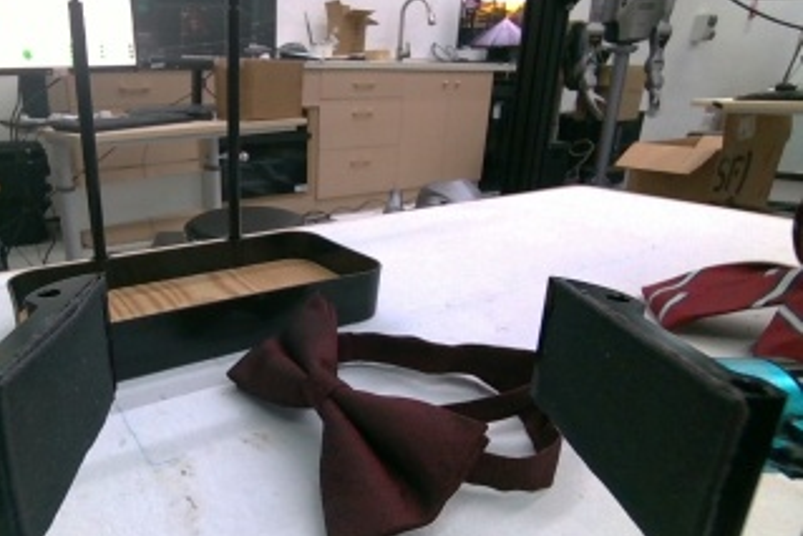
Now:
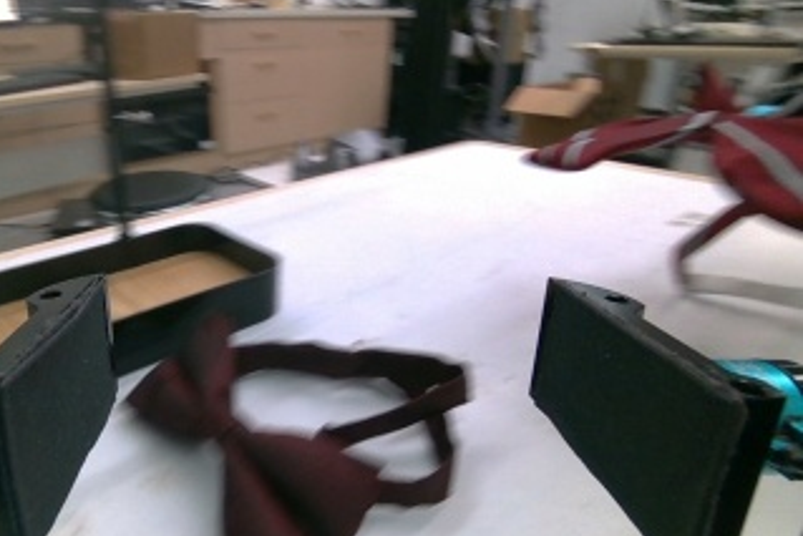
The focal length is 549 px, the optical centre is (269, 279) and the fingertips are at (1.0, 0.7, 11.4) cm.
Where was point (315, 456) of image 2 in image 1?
[419, 415]
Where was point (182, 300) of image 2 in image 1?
[284, 290]
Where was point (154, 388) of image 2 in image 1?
[260, 358]
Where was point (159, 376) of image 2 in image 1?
[264, 349]
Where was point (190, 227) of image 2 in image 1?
[294, 234]
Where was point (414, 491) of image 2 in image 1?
[513, 472]
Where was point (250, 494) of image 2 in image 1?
[350, 449]
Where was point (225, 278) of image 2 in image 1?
[325, 276]
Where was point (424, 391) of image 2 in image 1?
[521, 386]
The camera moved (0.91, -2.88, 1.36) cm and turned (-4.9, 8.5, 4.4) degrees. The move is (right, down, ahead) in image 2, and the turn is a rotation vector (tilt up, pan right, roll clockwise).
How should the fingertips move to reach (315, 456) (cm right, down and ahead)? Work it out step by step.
In image 1: (419, 415)
Lens distortion: small
Corrected for the turn = (419, 415) rotated by (4.9, -8.5, -4.4) degrees = (340, 355)
Shift in y = 355 − 456 = -101 px
Pixels from centre = 355 − 279 = 76 px
Depth = (focal length × move down − pixels from centre × move ahead) / shift = (549 × (-2.88) − 76 × 1.36) / (-101) = (-1581.12 − 103.36) / (-101) = -1684.48 / (-101) = 16.7 cm
Right of the camera = (x − centre x) × depth / focal length = (315 − 269) × 16.7 / 549 = 1.4 cm
Down from the camera = (y − centre y) × depth / focal length = (456 − 279) × 16.7 / 549 = 5.4 cm
Offset = (right, down, depth) − fingertips = (1.4, 5.4, 16.7) − (1.0, 0.7, 11.4) = (0.4, 4.7, 5.3) cm
Between the fingers? no
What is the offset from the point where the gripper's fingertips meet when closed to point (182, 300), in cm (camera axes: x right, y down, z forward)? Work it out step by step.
In image 1: (284, 290)
Lens distortion: small
Corrected for the turn = (284, 290) rotated by (4.9, -8.5, -4.4) degrees = (201, 245)
Shift in y = 245 − 300 = -55 px
Pixels from centre = 245 − 279 = -34 px
Depth = (focal length × move down − pixels from centre × move ahead) / shift = (549 × (-2.88) − (-34) × 1.36) / (-55) = (-1581.12 − (-46.24)) / (-55) = -1534.88 / (-55) = 27.9 cm
Right of the camera = (x − centre x) × depth / focal length = (182 − 269) × 27.9 / 549 = -4.4 cm
Down from the camera = (y − centre y) × depth / focal length = (300 − 279) × 27.9 / 549 = 1.1 cm
Offset = (right, down, depth) − fingertips = (-4.4, 1.1, 27.9) − (1.0, 0.7, 11.4) = (-5.4, 0.4, 16.5) cm
Between the fingers? no
